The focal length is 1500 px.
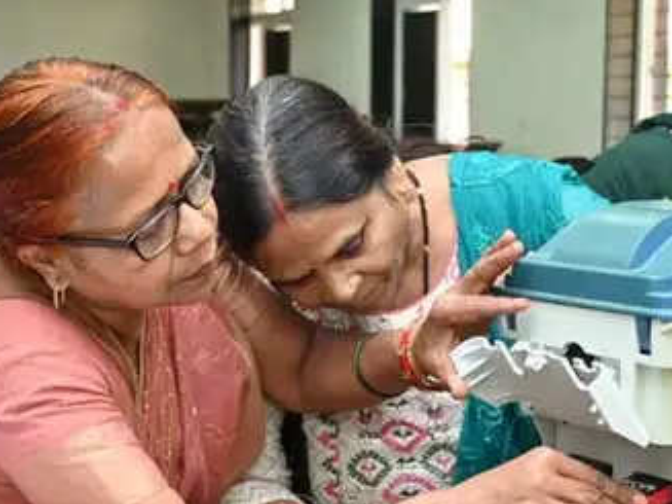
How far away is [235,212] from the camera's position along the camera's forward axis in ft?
4.63

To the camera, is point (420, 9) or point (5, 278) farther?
point (420, 9)

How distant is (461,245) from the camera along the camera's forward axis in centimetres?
163

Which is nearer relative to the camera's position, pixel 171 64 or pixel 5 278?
pixel 5 278

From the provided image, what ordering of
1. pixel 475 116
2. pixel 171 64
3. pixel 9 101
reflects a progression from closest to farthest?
1. pixel 9 101
2. pixel 475 116
3. pixel 171 64

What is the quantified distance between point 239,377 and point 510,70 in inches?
305

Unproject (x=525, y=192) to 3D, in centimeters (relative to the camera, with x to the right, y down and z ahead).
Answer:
(20, -6, 165)

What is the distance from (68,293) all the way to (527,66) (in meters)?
7.72

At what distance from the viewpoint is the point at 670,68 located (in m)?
7.83

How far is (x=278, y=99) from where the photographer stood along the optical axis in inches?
57.2

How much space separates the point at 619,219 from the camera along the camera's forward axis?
4.09ft

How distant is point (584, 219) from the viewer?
128 centimetres

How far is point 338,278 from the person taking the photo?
1.42 m

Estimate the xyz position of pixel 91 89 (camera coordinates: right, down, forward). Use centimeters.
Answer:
(-20, -13, 122)

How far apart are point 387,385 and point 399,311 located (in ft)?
0.32

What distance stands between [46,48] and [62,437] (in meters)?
12.8

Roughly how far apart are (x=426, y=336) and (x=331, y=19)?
10078mm

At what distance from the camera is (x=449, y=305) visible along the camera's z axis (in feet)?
4.34

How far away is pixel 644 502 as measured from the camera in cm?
117

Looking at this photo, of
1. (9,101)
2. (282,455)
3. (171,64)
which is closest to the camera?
(9,101)

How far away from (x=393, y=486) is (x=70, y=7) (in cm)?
1268

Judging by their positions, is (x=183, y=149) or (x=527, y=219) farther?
(x=527, y=219)

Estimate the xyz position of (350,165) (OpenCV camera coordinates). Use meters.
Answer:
(0.01, -0.08, 1.42)
